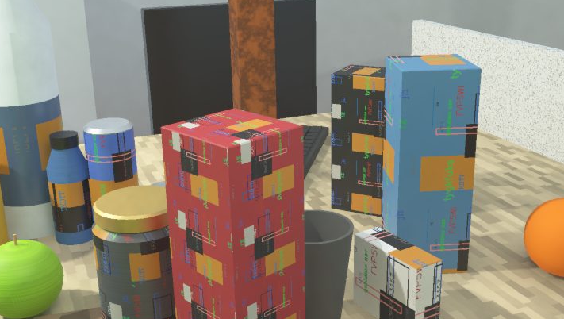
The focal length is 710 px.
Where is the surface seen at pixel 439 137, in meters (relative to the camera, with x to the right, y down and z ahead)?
(0.146, -0.020, 0.660)

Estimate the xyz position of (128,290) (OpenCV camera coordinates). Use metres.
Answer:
(-0.119, 0.102, 0.553)

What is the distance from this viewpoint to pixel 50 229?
814 mm

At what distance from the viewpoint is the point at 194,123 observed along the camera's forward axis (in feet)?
1.569

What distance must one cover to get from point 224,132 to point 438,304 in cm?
25.8

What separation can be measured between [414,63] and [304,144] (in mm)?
414

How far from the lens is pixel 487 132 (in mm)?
1161

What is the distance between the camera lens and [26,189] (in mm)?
788

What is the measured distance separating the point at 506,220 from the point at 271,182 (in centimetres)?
46.0

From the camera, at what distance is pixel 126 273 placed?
1.799ft

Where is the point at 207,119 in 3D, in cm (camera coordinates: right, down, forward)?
(-5.1, -2.7, 48.7)

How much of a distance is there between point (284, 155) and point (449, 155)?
257mm

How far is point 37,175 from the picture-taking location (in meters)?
0.789

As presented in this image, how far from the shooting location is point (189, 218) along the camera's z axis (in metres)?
0.475

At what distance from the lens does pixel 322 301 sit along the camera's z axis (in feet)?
1.958

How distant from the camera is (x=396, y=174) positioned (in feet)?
2.232

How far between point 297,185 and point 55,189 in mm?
389
